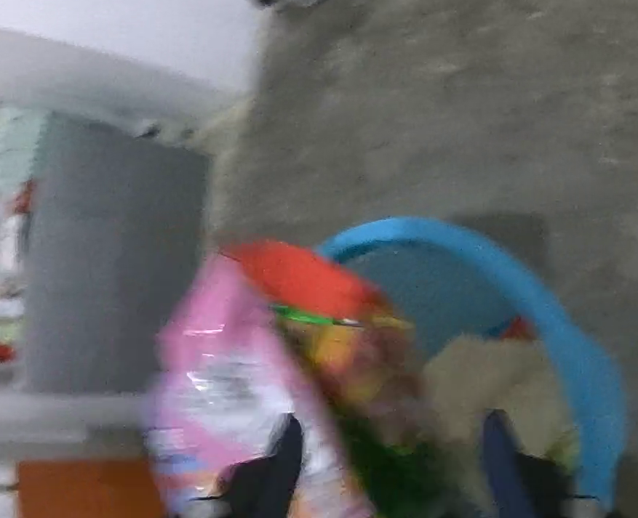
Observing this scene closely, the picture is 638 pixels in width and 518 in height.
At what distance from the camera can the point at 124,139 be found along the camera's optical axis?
937 millimetres

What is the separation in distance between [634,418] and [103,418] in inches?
45.61

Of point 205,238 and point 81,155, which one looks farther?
point 205,238

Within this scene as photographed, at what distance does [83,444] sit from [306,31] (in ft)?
3.71

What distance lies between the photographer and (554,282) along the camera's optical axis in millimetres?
373

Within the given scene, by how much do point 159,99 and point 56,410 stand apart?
808 millimetres

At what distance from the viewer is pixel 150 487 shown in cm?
77.9

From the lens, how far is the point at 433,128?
541 millimetres

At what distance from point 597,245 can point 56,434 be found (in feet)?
3.99

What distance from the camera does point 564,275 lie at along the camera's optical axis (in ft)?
1.20

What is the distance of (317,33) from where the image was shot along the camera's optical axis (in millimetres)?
853

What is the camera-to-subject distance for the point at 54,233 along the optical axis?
0.82 m

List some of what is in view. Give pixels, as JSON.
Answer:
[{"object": "bin", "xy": [593, 376]}, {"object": "pink bag", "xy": [229, 376]}]

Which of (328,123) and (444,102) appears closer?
(444,102)

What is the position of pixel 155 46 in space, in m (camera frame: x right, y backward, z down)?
(-0.380, -0.883, -0.480)

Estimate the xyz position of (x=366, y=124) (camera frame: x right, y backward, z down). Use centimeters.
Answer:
(6.6, -65.3, -20.3)

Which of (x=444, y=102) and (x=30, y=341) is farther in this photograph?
(x=30, y=341)

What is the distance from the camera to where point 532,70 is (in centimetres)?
43.9
